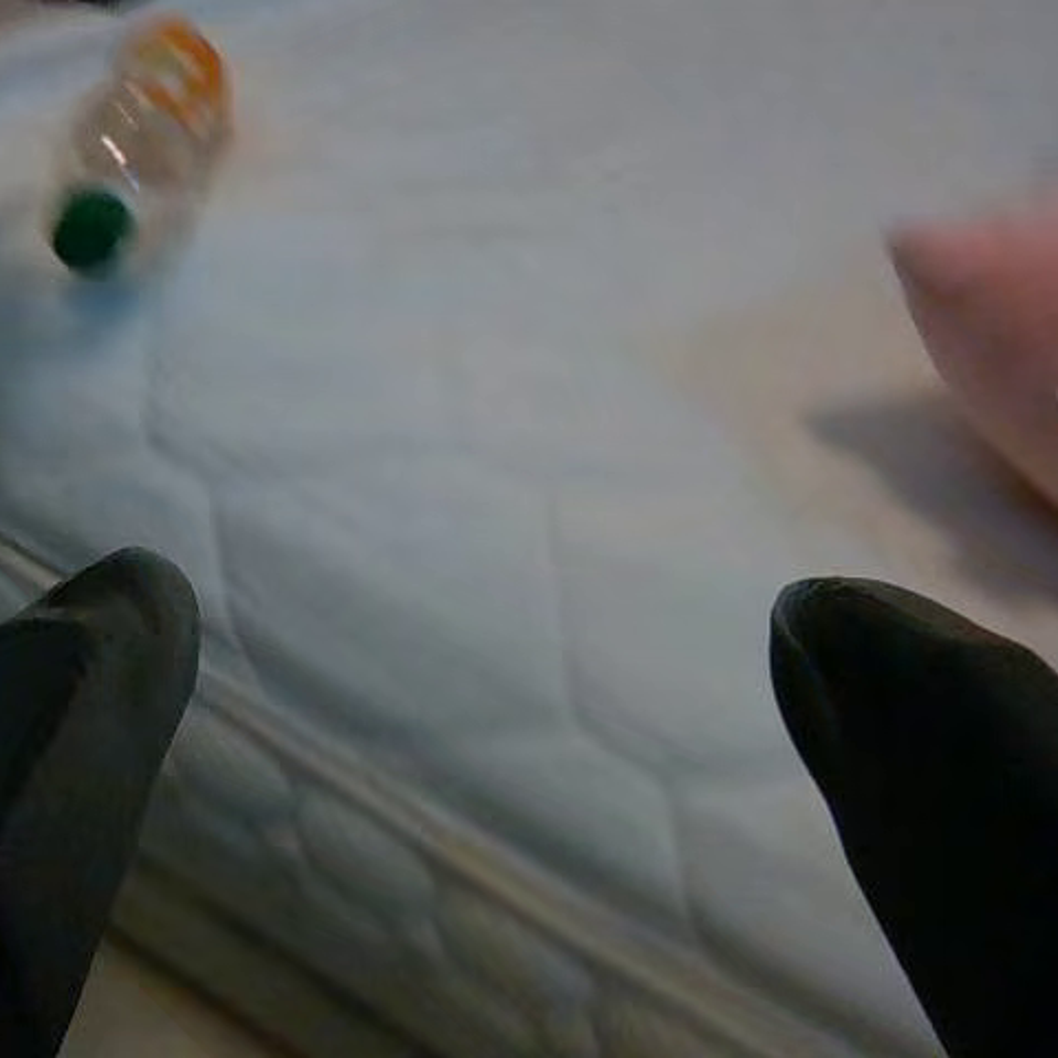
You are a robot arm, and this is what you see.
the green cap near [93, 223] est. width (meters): 0.03
